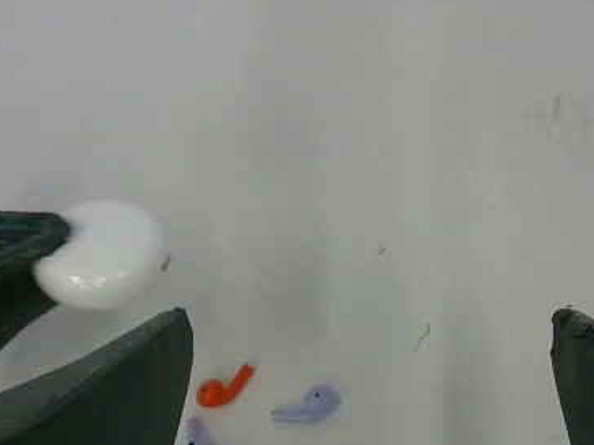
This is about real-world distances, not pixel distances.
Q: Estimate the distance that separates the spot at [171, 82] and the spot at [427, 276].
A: 239 mm
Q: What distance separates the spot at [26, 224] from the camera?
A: 239 mm
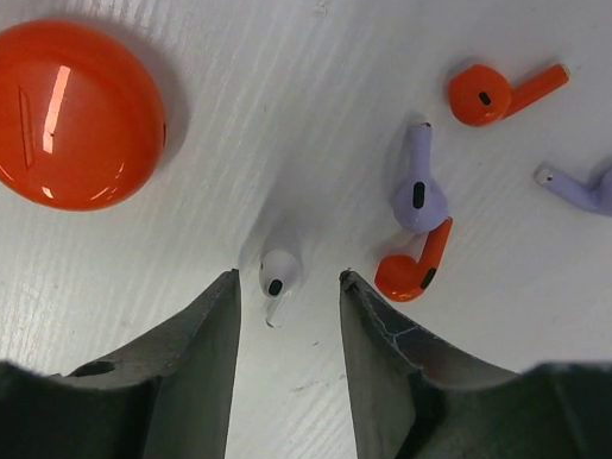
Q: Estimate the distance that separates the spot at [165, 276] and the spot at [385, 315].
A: 84 mm
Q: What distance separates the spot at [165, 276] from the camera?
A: 157 mm
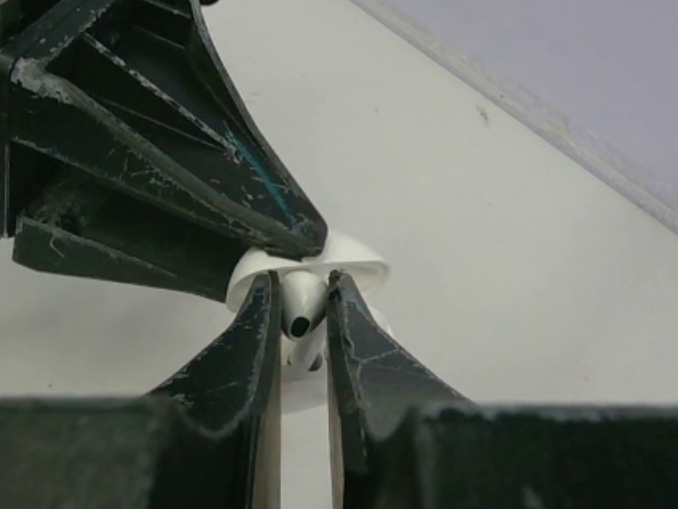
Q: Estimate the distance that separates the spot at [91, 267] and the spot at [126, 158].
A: 42 mm
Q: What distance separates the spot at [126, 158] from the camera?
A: 144 mm
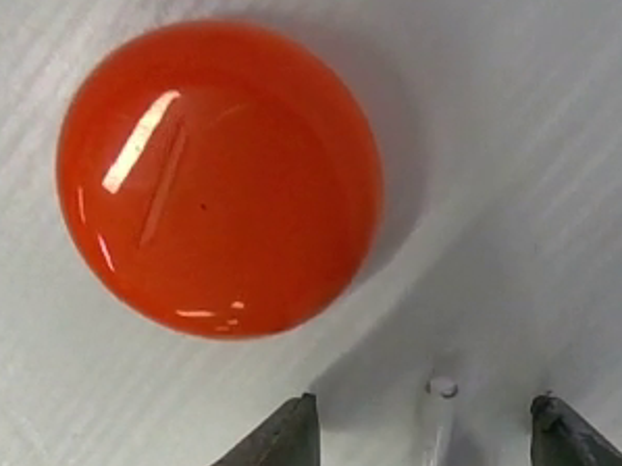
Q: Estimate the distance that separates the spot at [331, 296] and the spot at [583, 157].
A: 46 mm
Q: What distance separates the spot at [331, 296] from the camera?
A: 127 mm
